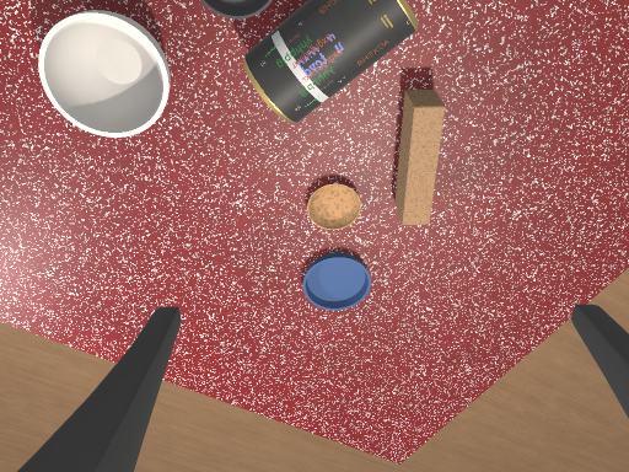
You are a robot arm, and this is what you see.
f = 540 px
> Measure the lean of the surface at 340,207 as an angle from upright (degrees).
90
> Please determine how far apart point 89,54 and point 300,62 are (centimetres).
17.9
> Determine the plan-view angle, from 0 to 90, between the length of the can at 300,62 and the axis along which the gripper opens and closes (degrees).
37
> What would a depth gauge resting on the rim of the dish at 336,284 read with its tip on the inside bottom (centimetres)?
0.9
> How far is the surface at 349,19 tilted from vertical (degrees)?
69
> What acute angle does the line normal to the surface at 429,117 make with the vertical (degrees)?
0
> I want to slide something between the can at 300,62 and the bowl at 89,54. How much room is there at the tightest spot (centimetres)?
5.7
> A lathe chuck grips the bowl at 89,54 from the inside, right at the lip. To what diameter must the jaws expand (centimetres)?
8.7
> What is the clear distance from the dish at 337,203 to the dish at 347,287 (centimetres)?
3.3
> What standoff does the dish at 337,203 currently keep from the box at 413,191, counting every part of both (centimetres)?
3.5
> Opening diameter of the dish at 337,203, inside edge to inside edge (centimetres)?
4.9
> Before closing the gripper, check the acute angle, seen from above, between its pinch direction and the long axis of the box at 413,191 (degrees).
89
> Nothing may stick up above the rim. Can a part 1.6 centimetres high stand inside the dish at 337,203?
no
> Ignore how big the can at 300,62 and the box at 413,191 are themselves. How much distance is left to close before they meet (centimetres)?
4.8
